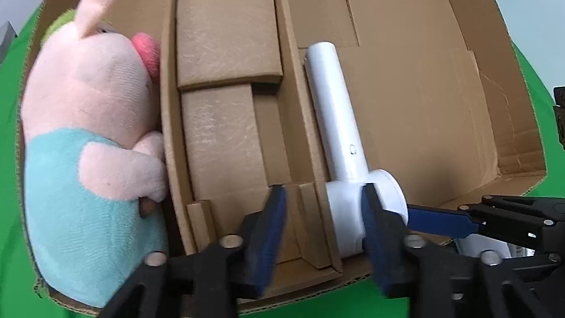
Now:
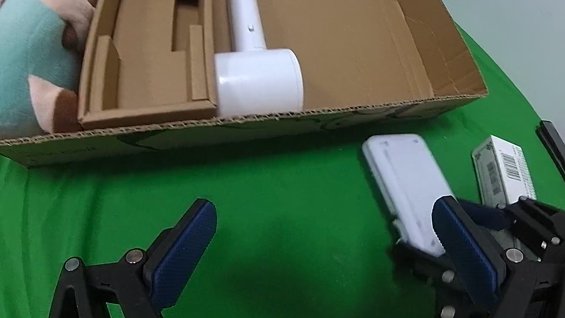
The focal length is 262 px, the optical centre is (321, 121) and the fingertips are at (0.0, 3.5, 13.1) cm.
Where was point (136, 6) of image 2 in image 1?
[205, 119]
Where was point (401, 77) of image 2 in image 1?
[473, 150]
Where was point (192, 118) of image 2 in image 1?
[320, 289]
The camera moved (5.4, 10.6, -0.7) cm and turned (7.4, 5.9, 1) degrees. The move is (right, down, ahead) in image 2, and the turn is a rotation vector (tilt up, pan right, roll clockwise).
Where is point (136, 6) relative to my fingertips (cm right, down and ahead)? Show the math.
In image 1: (205, 119)
Lens distortion: too large to triangulate
Depth by eye: about 14.3 cm
Right of the camera: about -13.6 cm
Down from the camera: about -8.5 cm
Offset = (right, down, depth) - fingertips = (-13.6, -8.5, 14.3) - (0.0, 3.5, 13.1) = (-13.6, -12.0, 1.2) cm
If I closed now, would that point be between the fingertips? no
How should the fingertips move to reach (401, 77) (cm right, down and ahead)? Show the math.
In image 1: (473, 150)
Lens distortion: large, but it has little effect on this depth
With the camera's turn undone = (473, 150) rotated by (-7.4, -5.9, -1) degrees = (442, 180)
Shift in y = 180 - 77 = 103 px
Pixels from centre = 180 - 121 = 59 px
Depth = (focal length * move down - pixels from centre * move ahead) / shift = (262 * 10.6 - 59 * (-0.7)) / 103 = (2777.2 - (-41.3)) / 103 = 2818.5 / 103 = 27.4 cm
Right of the camera: about 8.8 cm
Down from the camera: about -4.9 cm
Offset = (right, down, depth) - fingertips = (8.8, -4.9, 27.4) - (0.0, 3.5, 13.1) = (8.8, -8.4, 14.3) cm
If I closed now, would that point be between the fingertips? no
